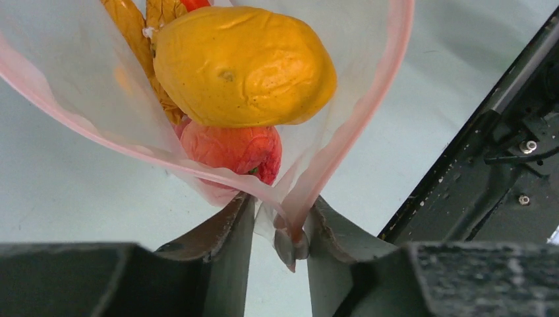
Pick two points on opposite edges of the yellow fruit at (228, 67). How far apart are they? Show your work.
Actual size: about 8.2 cm
Edges: (154, 67), (333, 67)
Size in pixels = 333 - 154 = 179 px
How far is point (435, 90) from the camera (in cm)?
31.6
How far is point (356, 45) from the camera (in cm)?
32.3
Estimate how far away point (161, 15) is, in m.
0.159
